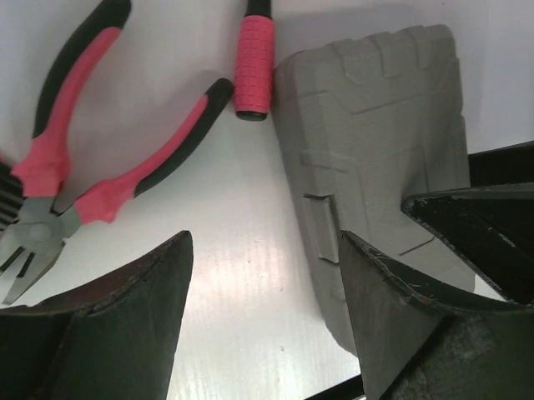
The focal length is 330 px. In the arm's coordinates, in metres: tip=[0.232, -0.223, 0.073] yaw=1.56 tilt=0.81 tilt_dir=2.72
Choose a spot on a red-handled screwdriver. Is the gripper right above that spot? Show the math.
Red-handled screwdriver: at (254, 62)
Spot straight below the gripper: (227, 215)
Offset right in the image ~ 0.011 m
Offset up in the image ~ 0.088 m
Image right, in the arm's axes = (cos(yaw), sin(yaw)) = (cos(1.56), sin(1.56)) = (0.011, 1.000)
Image up, in the arm's axes = (-sin(yaw), cos(yaw)) = (-1.000, 0.011)
Move = offset right * image right + offset up * image up = 0.011 * (0.011, 1.000) + 0.088 * (-1.000, 0.011) = (-0.088, 0.012) m
Target = tip + move = (0.232, -0.223) + (-0.088, 0.012) = (0.144, -0.211) m
Length of the move = sqrt((-0.088)**2 + 0.012**2) = 0.089 m
Lined up (within 0.02 m)? 0.089 >= 0.02, so no
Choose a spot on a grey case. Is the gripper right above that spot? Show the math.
Grey case: at (368, 108)
Spot straight below the gripper: (227, 215)
Offset right in the image ~ 0.068 m
Offset up in the image ~ 0.064 m
Image right, in the arm's axes = (cos(yaw), sin(yaw)) = (cos(1.56), sin(1.56)) = (0.011, 1.000)
Image up, in the arm's axes = (-sin(yaw), cos(yaw)) = (-1.000, 0.011)
Move = offset right * image right + offset up * image up = 0.068 * (0.011, 1.000) + 0.064 * (-1.000, 0.011) = (-0.063, 0.069) m
Target = tip + move = (0.232, -0.223) + (-0.063, 0.069) = (0.169, -0.154) m
Length of the move = sqrt((-0.063)**2 + 0.069**2) = 0.093 m
Lined up (within 0.02 m)? 0.093 >= 0.02, so no
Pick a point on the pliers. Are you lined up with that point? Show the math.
Pliers: at (32, 242)
Spot straight below the gripper: (227, 215)
Offset right in the image ~ -0.101 m
Offset up in the image ~ -0.001 m
Image right, in the arm's axes = (cos(yaw), sin(yaw)) = (cos(1.56), sin(1.56)) = (0.011, 1.000)
Image up, in the arm's axes = (-sin(yaw), cos(yaw)) = (-1.000, 0.011)
Move = offset right * image right + offset up * image up = -0.101 * (0.011, 1.000) + (-0.001) * (-1.000, 0.011) = (0.000, -0.101) m
Target = tip + move = (0.232, -0.223) + (0.000, -0.101) = (0.232, -0.324) m
Length of the move = sqrt(0.000**2 + (-0.101)**2) = 0.101 m
Lined up (within 0.02 m)? 0.101 >= 0.02, so no
